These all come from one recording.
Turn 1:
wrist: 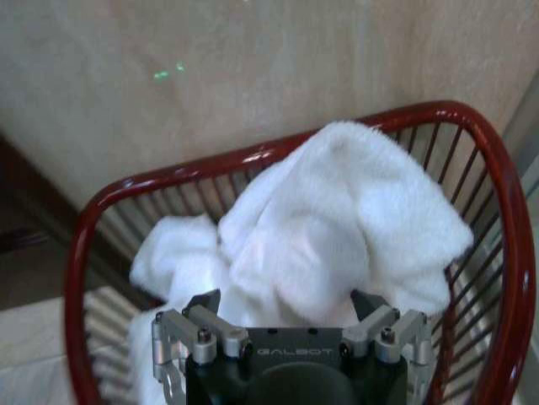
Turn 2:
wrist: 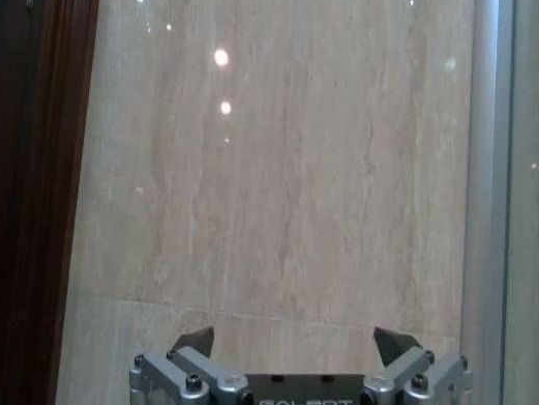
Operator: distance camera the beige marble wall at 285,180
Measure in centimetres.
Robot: 44.4
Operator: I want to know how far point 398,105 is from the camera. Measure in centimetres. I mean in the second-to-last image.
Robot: 25.5
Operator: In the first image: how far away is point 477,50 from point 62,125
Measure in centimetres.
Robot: 37.1
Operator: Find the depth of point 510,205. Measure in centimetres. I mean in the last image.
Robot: 44.0
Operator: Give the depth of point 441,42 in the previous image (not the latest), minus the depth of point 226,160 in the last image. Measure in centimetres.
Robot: -21.3
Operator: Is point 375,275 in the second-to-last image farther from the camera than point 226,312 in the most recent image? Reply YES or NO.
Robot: NO
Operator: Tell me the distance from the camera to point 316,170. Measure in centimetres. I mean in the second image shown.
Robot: 45.1
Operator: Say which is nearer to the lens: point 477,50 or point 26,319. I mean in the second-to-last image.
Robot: point 477,50
